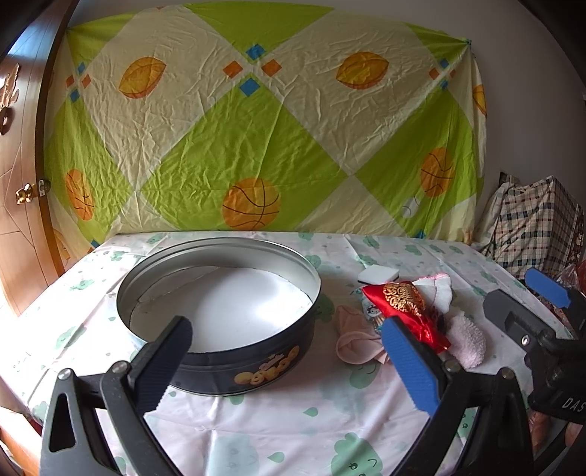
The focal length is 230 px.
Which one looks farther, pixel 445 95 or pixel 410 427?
pixel 445 95

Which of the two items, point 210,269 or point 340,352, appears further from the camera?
point 210,269

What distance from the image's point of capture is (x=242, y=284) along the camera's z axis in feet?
1.190

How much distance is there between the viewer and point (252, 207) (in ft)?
1.838

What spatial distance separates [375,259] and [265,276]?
0.255 metres

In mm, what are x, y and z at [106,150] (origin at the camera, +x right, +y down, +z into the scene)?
(-496, -248, 429)

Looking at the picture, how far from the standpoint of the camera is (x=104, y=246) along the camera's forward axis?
1.567ft

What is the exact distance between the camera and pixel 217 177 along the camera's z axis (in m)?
0.512

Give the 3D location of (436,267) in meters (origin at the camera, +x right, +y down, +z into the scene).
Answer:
(0.343, 0.065, 0.466)

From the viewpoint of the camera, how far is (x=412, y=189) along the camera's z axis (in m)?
0.593

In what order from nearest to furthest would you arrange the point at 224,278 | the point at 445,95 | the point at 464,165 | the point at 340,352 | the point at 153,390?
the point at 153,390, the point at 340,352, the point at 224,278, the point at 445,95, the point at 464,165

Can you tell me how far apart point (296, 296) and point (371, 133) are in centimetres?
44.0

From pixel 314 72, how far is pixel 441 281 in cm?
51.2

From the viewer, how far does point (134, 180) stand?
481mm

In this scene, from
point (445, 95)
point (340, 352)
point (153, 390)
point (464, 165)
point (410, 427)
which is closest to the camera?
point (153, 390)

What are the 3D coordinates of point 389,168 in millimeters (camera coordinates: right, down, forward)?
(262, -190, 565)

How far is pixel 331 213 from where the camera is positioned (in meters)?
0.608

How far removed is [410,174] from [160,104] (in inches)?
27.10

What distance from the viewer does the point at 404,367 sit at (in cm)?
7.7

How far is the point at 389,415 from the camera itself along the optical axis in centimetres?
15.8

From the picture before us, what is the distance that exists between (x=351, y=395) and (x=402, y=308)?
10.7 centimetres

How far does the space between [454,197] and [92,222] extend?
3.770 ft

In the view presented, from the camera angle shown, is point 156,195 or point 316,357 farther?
point 156,195
